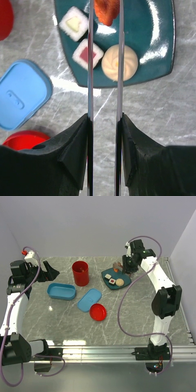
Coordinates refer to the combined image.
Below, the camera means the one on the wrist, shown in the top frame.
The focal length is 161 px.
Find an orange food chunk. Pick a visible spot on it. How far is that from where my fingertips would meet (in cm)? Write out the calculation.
Where the fingertips would meet: pixel (105, 117), depth ≈ 14.9 cm
Orange food chunk: pixel (106, 10), depth ≈ 19.2 cm
Ahead = object depth - fingertip depth = 19.2 - 14.9 = 4.3 cm
Right of the fingertips ≈ 0.1 cm
Down from the fingertips ≈ -12.3 cm
Total distance = √(ahead² + right² + down²) = √(4.3² + 0.1² + (-12.3)²) = 13.0 cm
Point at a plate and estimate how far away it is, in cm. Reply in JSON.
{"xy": [148, 24], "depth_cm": 24.9}
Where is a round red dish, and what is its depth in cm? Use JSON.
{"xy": [24, 139], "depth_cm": 36.0}
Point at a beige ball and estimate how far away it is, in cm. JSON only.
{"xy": [130, 63], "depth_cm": 24.8}
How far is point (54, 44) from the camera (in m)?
0.303
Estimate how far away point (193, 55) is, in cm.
26.6
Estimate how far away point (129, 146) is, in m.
0.077
